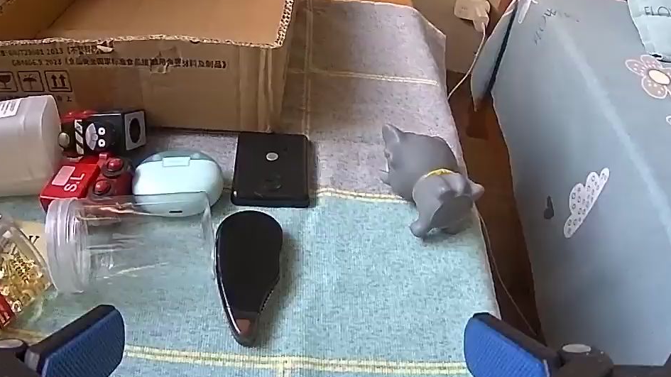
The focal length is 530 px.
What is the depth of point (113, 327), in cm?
11.6
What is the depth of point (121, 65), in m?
0.344
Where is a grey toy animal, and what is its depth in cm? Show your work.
Position in the image: (422, 170)
Opposite edges: (400, 195), (452, 152)
Apparent size = sqrt((452 - 400)**2 + (195 - 152)**2) = 67 px
True size ~ 4.5 cm
Depth = focal length * true size / apparent size = 530 * 4.5 / 67 = 35.6 cm
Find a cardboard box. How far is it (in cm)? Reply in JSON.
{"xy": [162, 42], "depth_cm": 33.1}
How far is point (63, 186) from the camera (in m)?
0.306
